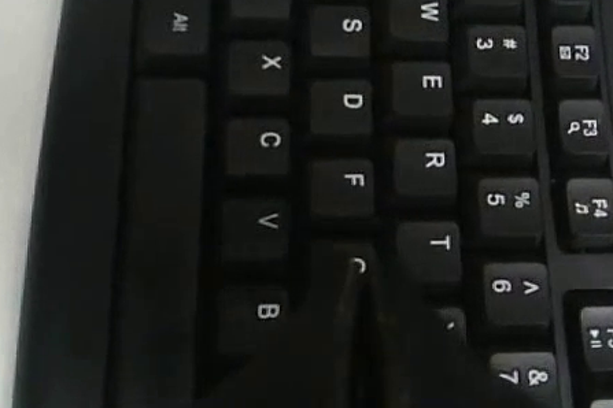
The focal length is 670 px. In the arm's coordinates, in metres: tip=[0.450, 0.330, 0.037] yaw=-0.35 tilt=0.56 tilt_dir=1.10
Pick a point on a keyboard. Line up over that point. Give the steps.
Keyboard: at (365, 55)
Spot straight below the gripper: (350, 331)
Offset right in the picture: about 0.002 m
Offset up in the picture: about 0.064 m
Picture right, in the arm's axes = (cos(yaw), sin(yaw)) = (cos(-0.35), sin(-0.35)) = (0.939, -0.343)
Picture up, in the arm's axes = (-sin(yaw), cos(yaw)) = (0.343, 0.939)
Move = offset right * picture right + offset up * picture up = 0.002 * (0.939, -0.343) + 0.064 * (0.343, 0.939) = (0.024, 0.059) m
Target = tip + move = (0.450, 0.330) + (0.024, 0.059) = (0.474, 0.389) m
Distance to move = sqrt(0.024^2 + 0.059^2) = 0.064 m
Lined up already (within 0.02 m)? 0.064 >= 0.02, so no
